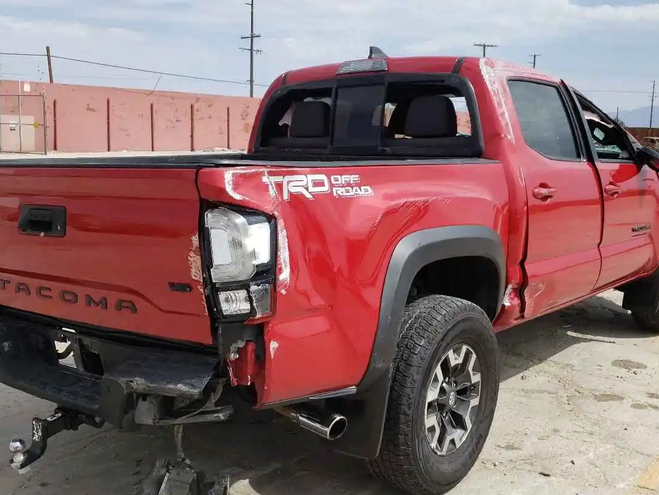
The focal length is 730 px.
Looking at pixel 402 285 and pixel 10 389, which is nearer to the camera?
pixel 402 285

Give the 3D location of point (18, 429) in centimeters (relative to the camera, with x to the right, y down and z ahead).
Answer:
(-171, 100, 403)

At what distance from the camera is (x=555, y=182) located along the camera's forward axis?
13.3 ft

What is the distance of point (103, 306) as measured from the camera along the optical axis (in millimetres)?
2727

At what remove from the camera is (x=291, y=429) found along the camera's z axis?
4031 mm

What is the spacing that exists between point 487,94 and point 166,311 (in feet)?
7.15

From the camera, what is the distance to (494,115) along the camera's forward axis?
12.5 ft

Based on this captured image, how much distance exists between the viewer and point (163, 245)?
2.47m

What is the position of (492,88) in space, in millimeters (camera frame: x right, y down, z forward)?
(863, -843, 3887)

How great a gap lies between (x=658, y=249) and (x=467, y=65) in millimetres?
2544

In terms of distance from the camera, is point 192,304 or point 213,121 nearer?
point 192,304

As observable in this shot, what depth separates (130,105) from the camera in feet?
107

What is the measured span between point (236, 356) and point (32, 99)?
28897 millimetres

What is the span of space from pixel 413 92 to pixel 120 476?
8.51ft

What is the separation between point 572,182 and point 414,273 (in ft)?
5.54

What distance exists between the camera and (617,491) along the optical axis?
332 cm

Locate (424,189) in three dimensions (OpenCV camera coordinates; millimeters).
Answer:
(403, -245, 3109)

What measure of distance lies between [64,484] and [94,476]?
0.14 metres

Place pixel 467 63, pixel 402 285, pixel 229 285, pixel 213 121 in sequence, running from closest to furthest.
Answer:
pixel 229 285 < pixel 402 285 < pixel 467 63 < pixel 213 121

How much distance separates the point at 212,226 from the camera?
2.37 metres

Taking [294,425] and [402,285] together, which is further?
[294,425]

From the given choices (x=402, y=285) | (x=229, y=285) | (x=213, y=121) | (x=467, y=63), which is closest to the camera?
(x=229, y=285)

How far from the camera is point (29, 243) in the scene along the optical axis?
115 inches
